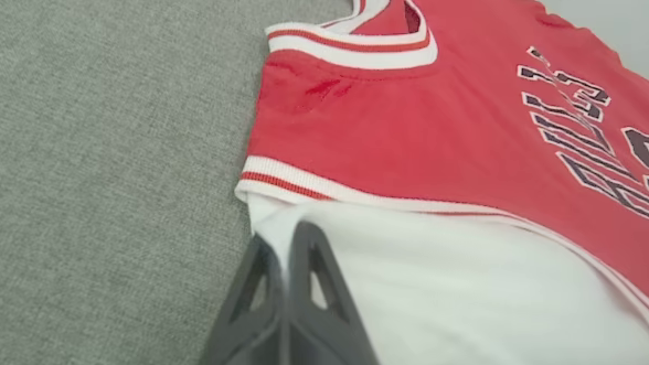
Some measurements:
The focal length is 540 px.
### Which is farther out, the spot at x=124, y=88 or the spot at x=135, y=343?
The spot at x=124, y=88

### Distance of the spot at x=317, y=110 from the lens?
Roughly 22.5 centimetres

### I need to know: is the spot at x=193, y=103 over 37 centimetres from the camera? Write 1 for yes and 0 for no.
0

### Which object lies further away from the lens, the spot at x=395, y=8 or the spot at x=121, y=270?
The spot at x=395, y=8

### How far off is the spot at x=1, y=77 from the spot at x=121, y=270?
Roughly 8.4 centimetres

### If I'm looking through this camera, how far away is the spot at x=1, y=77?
Roughly 17.7 centimetres

